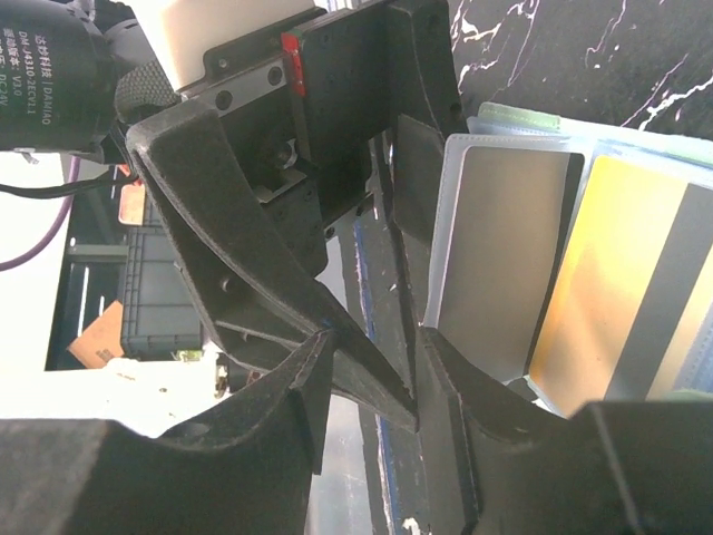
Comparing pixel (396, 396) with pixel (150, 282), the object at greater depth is pixel (150, 282).
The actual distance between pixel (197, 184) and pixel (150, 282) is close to 2.423 m.
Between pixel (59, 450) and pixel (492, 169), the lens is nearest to pixel (59, 450).
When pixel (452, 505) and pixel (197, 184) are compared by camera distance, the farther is pixel (197, 184).
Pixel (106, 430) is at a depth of 0.033 m.
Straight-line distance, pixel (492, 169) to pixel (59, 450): 0.129 m.
